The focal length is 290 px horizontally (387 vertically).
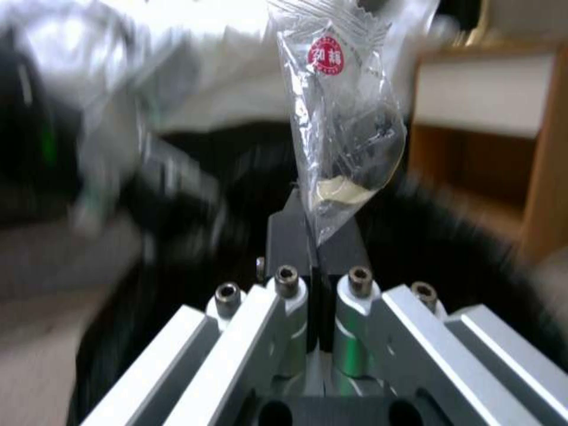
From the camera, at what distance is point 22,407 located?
0.500 meters

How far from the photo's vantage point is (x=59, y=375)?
545 millimetres

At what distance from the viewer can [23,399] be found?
51.2 cm

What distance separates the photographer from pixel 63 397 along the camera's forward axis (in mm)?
505

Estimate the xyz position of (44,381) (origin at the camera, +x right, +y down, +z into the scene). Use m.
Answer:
(-0.453, 0.238, 0.539)

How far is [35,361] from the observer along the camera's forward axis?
579mm

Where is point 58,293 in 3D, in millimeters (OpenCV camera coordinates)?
(-604, 161, 765)

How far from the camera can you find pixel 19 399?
51.5 centimetres

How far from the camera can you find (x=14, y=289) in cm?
72.1

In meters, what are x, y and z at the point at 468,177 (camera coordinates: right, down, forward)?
(0.638, -0.093, 0.997)

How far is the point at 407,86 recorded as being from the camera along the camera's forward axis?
0.921 metres

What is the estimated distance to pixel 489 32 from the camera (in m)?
0.766
